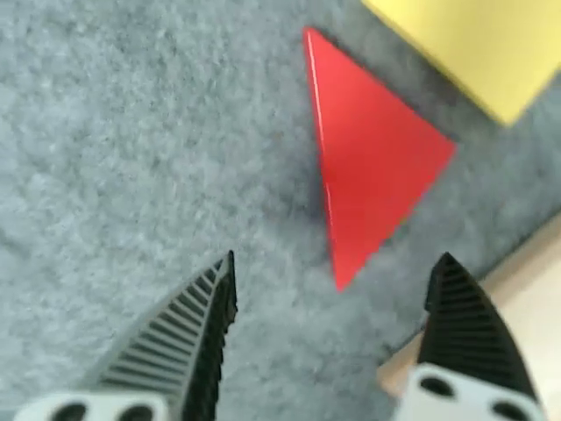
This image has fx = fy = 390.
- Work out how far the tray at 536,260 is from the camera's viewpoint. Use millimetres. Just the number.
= 168
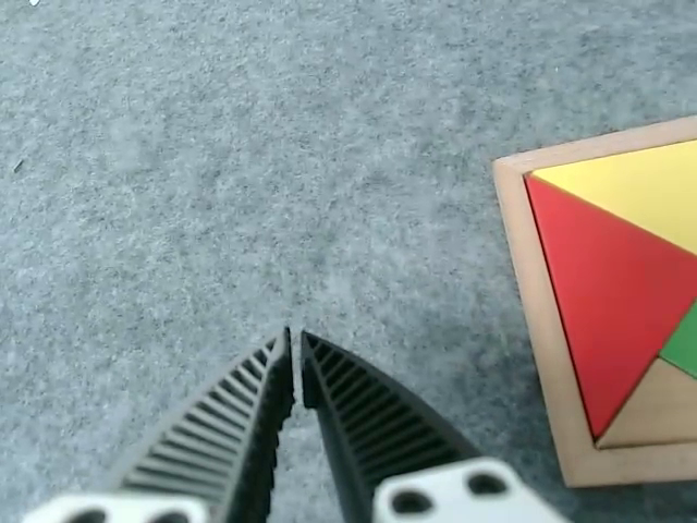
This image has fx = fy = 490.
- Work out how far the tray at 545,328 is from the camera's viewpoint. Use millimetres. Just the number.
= 161
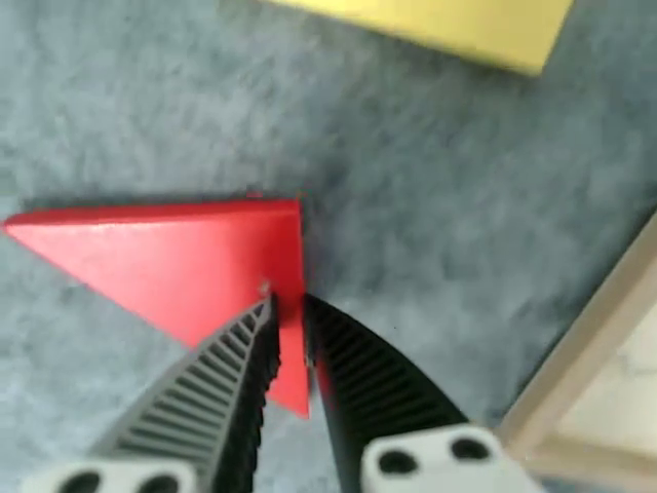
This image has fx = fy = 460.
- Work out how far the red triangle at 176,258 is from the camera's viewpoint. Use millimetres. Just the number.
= 117
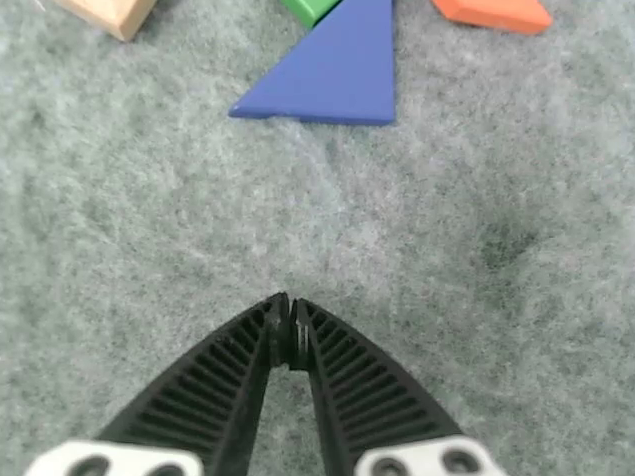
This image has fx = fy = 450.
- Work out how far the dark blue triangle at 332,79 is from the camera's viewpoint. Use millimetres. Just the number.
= 131
